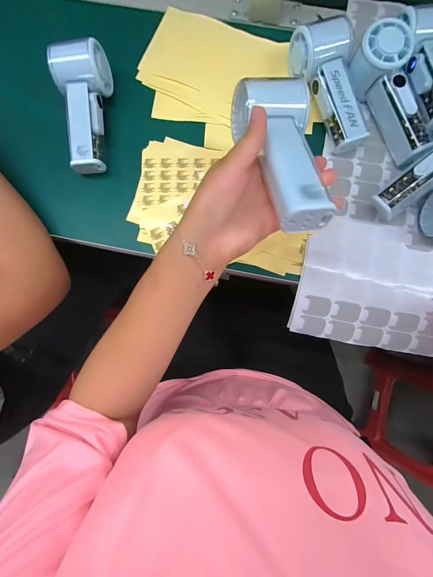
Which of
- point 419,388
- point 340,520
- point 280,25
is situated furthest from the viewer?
point 419,388

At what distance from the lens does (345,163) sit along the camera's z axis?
0.343m

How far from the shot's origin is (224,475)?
0.193 metres

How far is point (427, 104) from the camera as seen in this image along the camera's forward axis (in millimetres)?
309

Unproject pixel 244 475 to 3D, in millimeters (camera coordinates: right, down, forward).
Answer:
(20, 138, 193)

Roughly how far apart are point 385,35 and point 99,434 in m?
0.508

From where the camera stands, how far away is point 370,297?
322 mm

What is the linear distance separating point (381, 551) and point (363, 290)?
0.785 ft

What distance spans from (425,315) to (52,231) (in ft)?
1.585

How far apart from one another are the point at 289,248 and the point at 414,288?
0.511ft

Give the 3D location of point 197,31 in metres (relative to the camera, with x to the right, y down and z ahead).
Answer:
(-0.027, -0.361, 0.367)

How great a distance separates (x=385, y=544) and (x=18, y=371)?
545 mm

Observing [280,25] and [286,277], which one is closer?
[286,277]

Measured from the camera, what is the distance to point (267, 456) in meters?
0.203

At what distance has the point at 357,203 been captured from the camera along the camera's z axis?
33.5cm

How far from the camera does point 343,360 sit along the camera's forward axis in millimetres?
978

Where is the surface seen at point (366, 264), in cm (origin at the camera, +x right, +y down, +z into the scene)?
(18.4, -3.0, 32.1)

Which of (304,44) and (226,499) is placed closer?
(226,499)

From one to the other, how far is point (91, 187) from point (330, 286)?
0.343 metres

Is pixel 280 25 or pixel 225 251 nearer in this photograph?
pixel 225 251

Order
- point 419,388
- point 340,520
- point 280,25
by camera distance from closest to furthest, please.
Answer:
1. point 340,520
2. point 280,25
3. point 419,388

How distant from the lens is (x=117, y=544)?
6.18 inches

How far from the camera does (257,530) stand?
0.554ft
